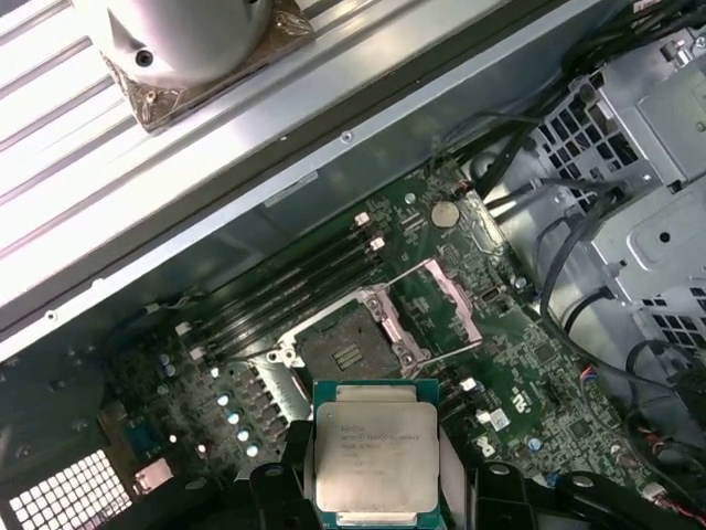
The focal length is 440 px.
### What depth would a depth sensor at the camera report for point (210, 61)? A rough figure will do.
Roughly 33 cm.

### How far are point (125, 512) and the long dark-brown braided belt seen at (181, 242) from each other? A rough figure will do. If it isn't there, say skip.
skip

### Camera distance of point (92, 339)? A rough figure will do.
Roughly 26 cm.

### Where in the image can you see any cpu cover? If it isn't there, say skip.
(440, 313)

